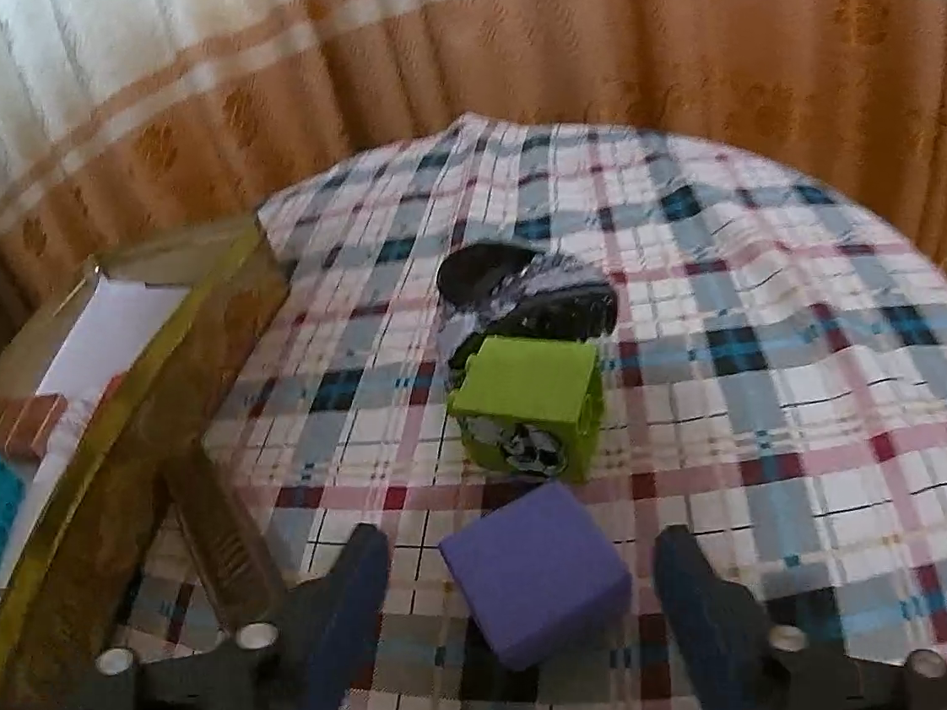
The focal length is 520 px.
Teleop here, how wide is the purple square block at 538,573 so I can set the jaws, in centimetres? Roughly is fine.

4 cm.

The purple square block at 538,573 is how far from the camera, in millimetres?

124 mm.

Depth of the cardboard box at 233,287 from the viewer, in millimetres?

230 mm.

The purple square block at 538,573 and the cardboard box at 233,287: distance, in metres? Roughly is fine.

0.21 m.

